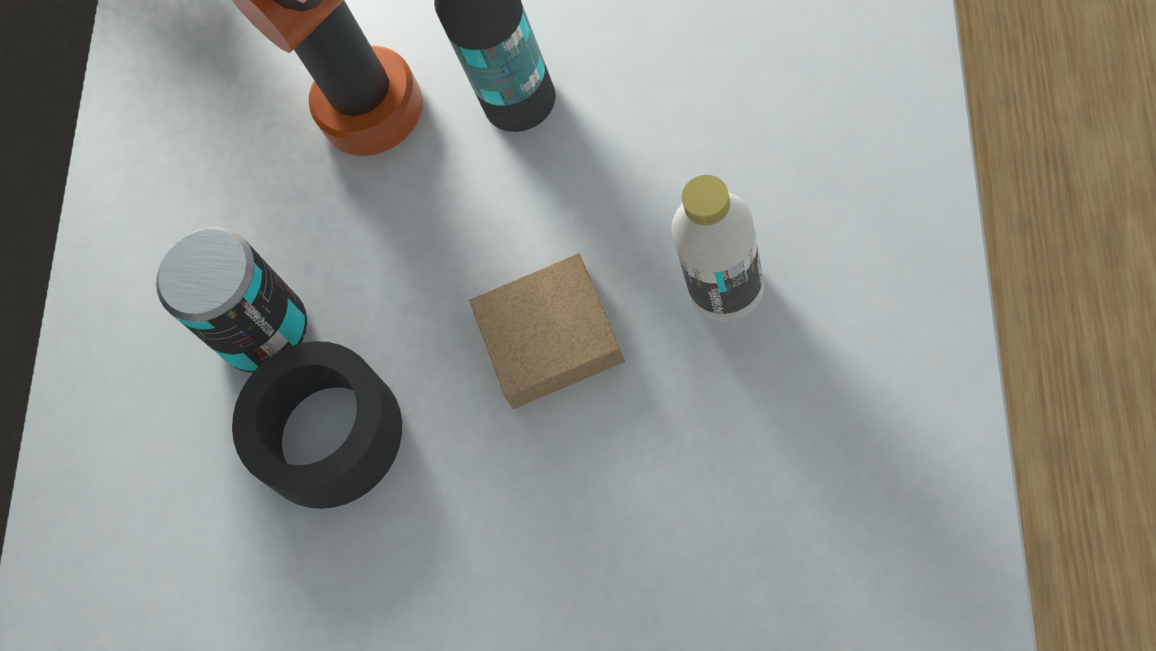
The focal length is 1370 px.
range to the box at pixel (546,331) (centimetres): 99
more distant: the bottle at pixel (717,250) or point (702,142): point (702,142)
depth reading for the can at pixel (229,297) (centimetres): 95
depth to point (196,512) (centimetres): 102
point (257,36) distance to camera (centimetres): 118
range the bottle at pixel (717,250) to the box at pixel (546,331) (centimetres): 16
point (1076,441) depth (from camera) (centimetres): 177
